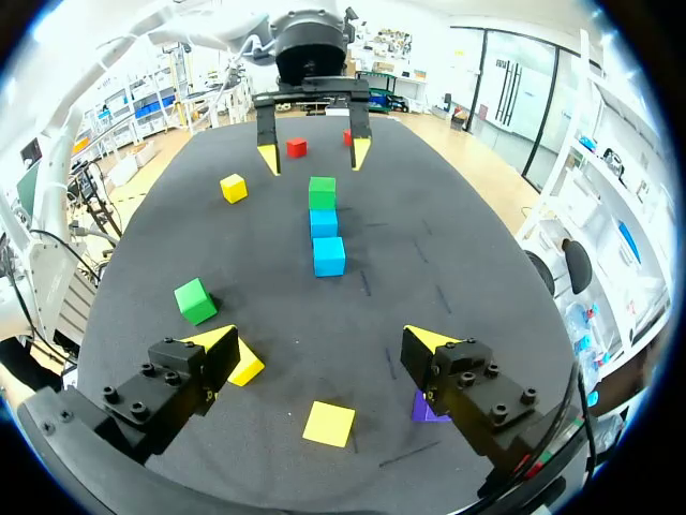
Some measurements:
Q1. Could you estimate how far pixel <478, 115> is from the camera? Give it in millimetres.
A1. 3032 mm.

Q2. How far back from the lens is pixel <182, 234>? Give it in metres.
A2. It's about 0.276 m away.

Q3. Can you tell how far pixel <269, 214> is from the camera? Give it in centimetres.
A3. Roughly 30.7 cm.

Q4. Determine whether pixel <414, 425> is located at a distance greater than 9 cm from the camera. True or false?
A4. true

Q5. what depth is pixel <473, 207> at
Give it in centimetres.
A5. It's about 34.6 cm away.

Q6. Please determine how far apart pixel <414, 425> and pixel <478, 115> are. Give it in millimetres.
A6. About 4851 mm apart.

